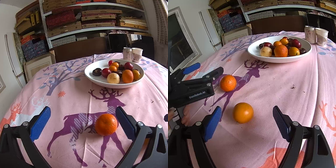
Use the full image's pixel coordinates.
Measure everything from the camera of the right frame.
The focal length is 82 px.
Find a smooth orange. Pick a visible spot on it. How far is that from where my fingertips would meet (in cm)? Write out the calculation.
Where the fingertips would meet: at (248, 108), depth ≈ 12.9 cm
Smooth orange: at (243, 112), depth ≈ 12.7 cm
Forward = object depth - fingertip depth = 12.7 - 12.9 = -0.2 cm
Right of the fingertips ≈ -0.8 cm
Down from the fingertips ≈ 0.7 cm
Straight-line distance = √(forward² + right² + down²) = √((-0.2)² + (-0.8)² + 0.7²) = 1.1 cm
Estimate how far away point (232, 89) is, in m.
0.21
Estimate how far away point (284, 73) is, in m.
0.20
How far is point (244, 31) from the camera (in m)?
1.13
